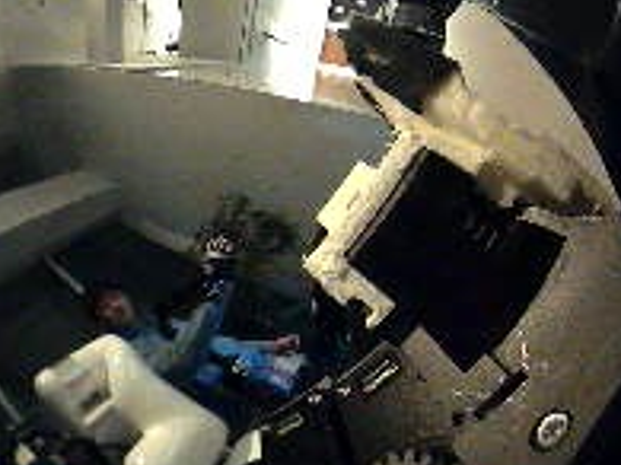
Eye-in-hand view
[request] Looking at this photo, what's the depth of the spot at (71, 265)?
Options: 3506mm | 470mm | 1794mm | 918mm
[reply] 1794mm
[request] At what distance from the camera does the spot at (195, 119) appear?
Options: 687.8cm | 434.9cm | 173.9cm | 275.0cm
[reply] 173.9cm
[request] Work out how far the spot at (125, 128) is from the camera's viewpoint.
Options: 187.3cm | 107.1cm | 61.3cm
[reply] 187.3cm
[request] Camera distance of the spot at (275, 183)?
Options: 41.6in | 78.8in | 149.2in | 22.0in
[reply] 78.8in
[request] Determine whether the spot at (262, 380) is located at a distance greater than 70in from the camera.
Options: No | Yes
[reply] No
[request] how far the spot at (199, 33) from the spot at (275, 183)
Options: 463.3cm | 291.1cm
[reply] 291.1cm
